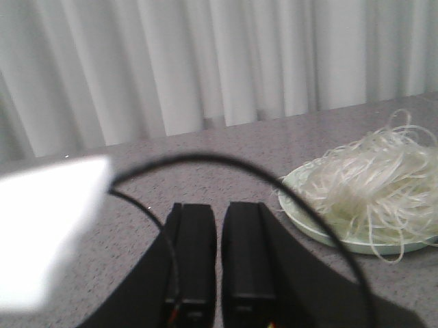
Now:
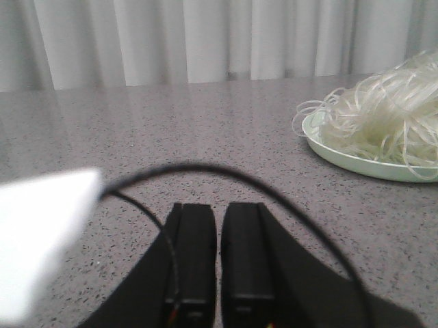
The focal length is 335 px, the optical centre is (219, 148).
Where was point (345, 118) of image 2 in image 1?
[315, 200]
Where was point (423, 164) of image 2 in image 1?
[388, 241]
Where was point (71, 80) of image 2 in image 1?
[51, 145]
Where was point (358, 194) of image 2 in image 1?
hidden
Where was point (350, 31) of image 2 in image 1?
[314, 70]
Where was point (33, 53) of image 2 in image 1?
[10, 123]
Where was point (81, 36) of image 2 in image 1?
[57, 102]
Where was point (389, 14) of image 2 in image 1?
[347, 54]
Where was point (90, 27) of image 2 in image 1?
[64, 92]
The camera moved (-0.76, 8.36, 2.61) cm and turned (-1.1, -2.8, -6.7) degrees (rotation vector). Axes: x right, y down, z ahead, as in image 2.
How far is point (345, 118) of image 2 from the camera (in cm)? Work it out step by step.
Same point in image 1: (315, 200)
Lens distortion: small
Without the rotation = (315, 200) rotated by (1.1, 2.8, 6.7) degrees = (326, 206)
Disparity in y = 206 − 118 = 88 px
Pixels from centre = 206 − 148 = 58 px
Depth = (focal length × move down − pixels from centre × move ahead) / disparity = (335 × 8.36 − 58 × 2.61) / 88 = (2800.6 − 151.38) / 88 = 2649.22 / 88 = 30.1 cm
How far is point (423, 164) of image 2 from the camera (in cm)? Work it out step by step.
Same point in image 1: (388, 241)
Lens distortion: small
Without the rotation = (388, 241) rotated by (1.1, 2.8, 6.7) degrees = (396, 257)
Disparity in y = 257 − 164 = 93 px
Pixels from centre = 257 − 148 = 109 px
Depth = (focal length × move down − pixels from centre × move ahead) / disparity = (335 × 8.36 − 109 × 2.61) / 93 = (2800.6 − 284.49) / 93 = 2516.11 / 93 = 27.1 cm
